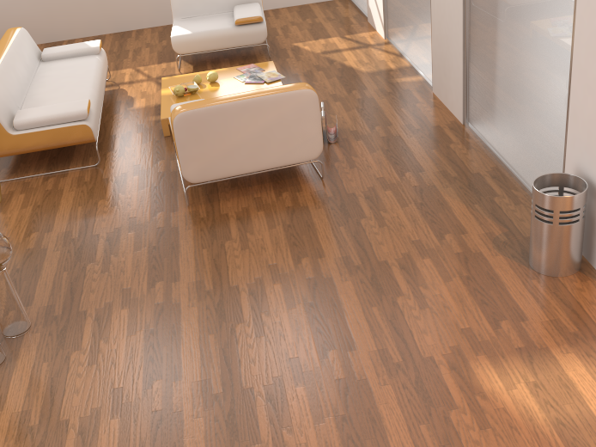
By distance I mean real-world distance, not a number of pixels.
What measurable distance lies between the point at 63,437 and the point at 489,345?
187 centimetres

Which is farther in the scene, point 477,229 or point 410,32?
point 410,32

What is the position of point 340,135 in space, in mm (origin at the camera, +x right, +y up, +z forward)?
(309, 643, 5552)

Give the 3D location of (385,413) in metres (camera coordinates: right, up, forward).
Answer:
(0.35, -0.77, 3.12)

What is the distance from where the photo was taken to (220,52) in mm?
7660

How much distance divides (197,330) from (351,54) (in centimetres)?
414

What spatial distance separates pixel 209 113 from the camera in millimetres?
4523

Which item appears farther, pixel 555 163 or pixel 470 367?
pixel 555 163

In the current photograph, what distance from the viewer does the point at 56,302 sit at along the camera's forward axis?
4.05m

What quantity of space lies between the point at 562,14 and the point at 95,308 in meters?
2.78

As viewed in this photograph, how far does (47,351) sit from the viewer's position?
3690 millimetres

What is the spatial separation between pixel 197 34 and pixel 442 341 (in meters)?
4.58

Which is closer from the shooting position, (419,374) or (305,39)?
(419,374)

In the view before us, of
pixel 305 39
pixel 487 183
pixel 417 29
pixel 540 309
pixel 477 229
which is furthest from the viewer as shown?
pixel 305 39

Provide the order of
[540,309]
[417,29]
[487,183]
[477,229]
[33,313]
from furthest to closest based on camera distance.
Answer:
[417,29] → [487,183] → [477,229] → [33,313] → [540,309]

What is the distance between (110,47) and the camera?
8240 mm

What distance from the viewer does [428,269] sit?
3971mm

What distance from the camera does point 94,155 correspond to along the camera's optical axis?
571cm

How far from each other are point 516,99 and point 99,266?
2.61 meters

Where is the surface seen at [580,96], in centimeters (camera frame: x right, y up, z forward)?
(135, 61, 367)

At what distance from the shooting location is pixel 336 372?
336cm

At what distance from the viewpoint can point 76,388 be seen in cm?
343

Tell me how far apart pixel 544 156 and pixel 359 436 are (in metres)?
2.05
